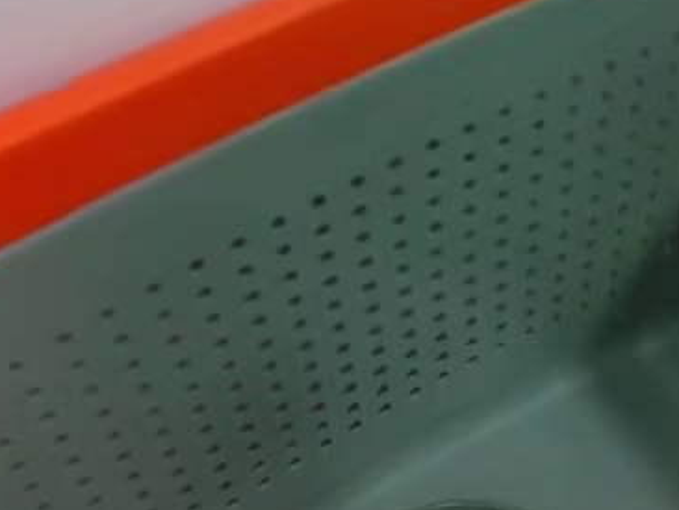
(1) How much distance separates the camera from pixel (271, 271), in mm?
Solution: 256
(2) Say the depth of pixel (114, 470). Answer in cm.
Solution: 27.9
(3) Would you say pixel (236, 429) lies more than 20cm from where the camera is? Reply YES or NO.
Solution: YES
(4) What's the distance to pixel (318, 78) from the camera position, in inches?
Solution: 8.8
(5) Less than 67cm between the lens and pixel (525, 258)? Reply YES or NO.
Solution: YES
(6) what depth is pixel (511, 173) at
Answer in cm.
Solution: 27.7
